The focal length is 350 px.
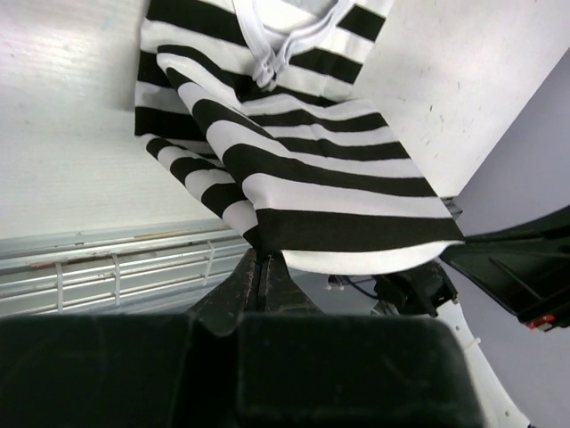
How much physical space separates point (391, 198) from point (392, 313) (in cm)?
32.4

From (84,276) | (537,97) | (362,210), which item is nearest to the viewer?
(362,210)

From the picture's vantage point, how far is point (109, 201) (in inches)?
11.04

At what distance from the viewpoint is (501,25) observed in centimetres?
40.4

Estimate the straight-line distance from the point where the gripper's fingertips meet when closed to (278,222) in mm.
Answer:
16

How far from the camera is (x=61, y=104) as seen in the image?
0.217m

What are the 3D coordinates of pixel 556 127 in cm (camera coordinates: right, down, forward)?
(48.3, -15.5, 60.1)

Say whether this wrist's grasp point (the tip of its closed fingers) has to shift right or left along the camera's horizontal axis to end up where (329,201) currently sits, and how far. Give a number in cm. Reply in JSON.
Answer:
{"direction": "right", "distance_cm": 3.3}

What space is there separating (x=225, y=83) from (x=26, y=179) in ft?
0.496

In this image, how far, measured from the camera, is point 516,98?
54.4cm

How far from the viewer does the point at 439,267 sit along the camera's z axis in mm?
511

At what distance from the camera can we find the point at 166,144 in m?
0.214

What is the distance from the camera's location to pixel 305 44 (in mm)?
281

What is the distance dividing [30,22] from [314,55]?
198 mm

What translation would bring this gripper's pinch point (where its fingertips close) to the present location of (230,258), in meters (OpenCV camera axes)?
(-0.053, 0.032, 0.274)

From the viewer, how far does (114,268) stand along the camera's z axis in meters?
0.335

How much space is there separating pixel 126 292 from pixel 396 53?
36.6 centimetres

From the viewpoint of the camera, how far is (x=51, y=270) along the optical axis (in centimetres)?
30.1

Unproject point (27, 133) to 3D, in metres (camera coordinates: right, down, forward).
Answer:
(-0.158, -0.053, 0.218)

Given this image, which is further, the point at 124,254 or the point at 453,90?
the point at 453,90

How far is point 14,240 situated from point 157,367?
0.294 meters

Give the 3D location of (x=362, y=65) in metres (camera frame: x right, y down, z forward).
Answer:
(0.080, -0.143, 0.328)

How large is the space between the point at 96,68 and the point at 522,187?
72.5cm

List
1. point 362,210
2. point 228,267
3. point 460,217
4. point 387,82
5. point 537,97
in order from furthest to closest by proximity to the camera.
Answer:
1. point 460,217
2. point 537,97
3. point 228,267
4. point 387,82
5. point 362,210

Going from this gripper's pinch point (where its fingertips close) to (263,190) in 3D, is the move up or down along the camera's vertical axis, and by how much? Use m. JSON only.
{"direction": "up", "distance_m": 0.029}

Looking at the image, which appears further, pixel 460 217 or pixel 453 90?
pixel 460 217

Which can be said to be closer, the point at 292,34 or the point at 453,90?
the point at 292,34
